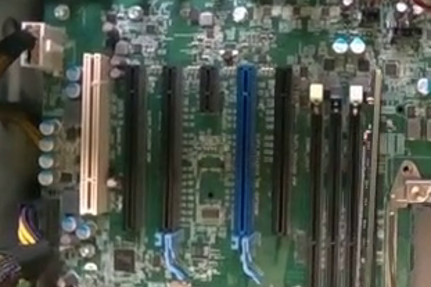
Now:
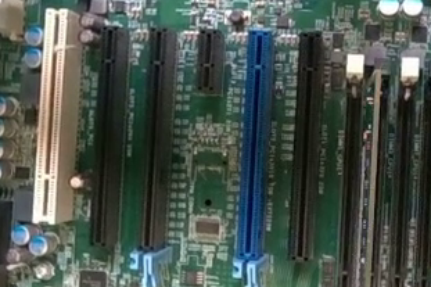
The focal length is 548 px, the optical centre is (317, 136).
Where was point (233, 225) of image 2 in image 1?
[230, 211]
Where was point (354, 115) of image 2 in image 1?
[317, 127]
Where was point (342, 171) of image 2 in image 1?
[310, 168]
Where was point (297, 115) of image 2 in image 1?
[275, 128]
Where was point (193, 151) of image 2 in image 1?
[198, 157]
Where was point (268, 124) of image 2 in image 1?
[253, 135]
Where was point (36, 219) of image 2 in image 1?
[82, 212]
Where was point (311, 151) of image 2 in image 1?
[286, 155]
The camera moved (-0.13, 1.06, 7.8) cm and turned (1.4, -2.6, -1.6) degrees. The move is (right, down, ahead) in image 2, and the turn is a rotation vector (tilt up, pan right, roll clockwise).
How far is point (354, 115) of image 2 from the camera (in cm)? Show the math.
Same point in image 1: (317, 127)
Lens distortion: small
Without the rotation = (317, 127) rotated by (-1.4, 2.6, 1.6) degrees = (342, 141)
Parallax in y = 141 − 115 = 26 px
Pixels from centre = 141 − 136 = 5 px
Depth = (focal length × move down − pixels from centre × move ahead) / parallax = (548 × 1.06 − 5 × 7.8) / 26 = (580.88 − 39) / 26 = 541.88 / 26 = 20.8 cm
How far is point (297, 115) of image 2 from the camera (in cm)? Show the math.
Same point in image 1: (275, 128)
Lens distortion: small
Without the rotation = (275, 128) rotated by (-1.4, 2.6, 1.6) degrees = (300, 141)
Parallax in y = 141 − 115 = 26 px
Pixels from centre = 141 − 136 = 5 px
Depth = (focal length × move down − pixels from centre × move ahead) / parallax = (548 × 1.06 − 5 × 7.8) / 26 = (580.88 − 39) / 26 = 541.88 / 26 = 20.8 cm
